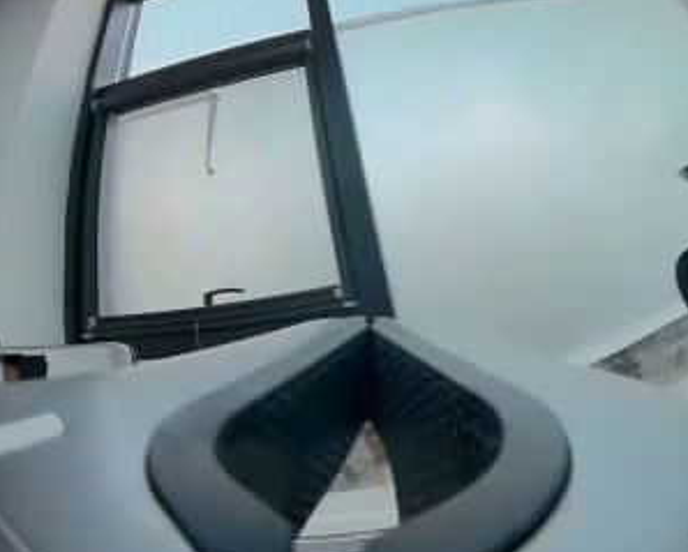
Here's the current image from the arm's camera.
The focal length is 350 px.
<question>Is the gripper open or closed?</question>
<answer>The gripper is closed, with its tips meeting.</answer>
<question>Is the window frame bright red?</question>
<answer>No, it's dark grey</answer>
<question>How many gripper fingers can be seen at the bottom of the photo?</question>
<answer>Two</answer>
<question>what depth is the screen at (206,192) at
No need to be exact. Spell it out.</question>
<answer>One thousand seventeen millimetres.</answer>
